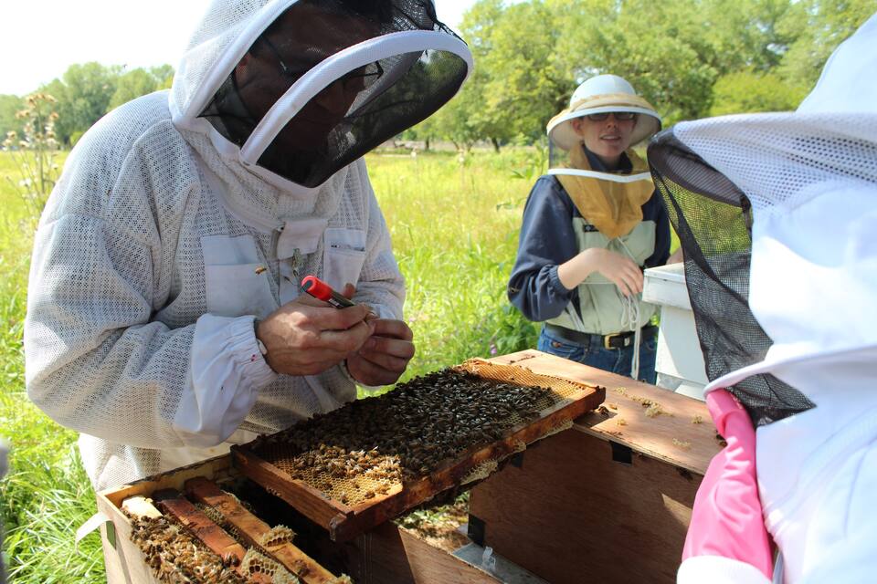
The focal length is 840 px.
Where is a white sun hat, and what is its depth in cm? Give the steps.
Pixel: (603, 103)
Edge pixels: (548, 122), (650, 104)
Size in pixels = sqrt((650 - 548)^2 + (122 - 104)^2) = 104 px
Actual size: about 30.9 cm
Depth = focal length * actual size / size in pixels = 840 * 30.9 / 104 = 249.6 cm
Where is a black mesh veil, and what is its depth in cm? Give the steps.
Pixel: (720, 275)
Edge pixels: (670, 130), (769, 422)
Size in pixels = sqrt((769 - 670)^2 + (422 - 130)^2) = 308 px
Actual size: about 43.3 cm
Depth = focal length * actual size / size in pixels = 840 * 43.3 / 308 = 118.1 cm
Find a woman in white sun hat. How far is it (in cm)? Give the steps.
Pixel: (593, 234)
Edge pixels: (587, 362), (601, 75)
Size in pixels = sqrt((601 - 587)^2 + (362 - 75)^2) = 287 px
Actual size: about 85.4 cm
Depth = focal length * actual size / size in pixels = 840 * 85.4 / 287 = 250.0 cm
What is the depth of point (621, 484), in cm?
150.1
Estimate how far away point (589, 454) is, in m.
1.537
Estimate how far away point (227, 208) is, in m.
1.447
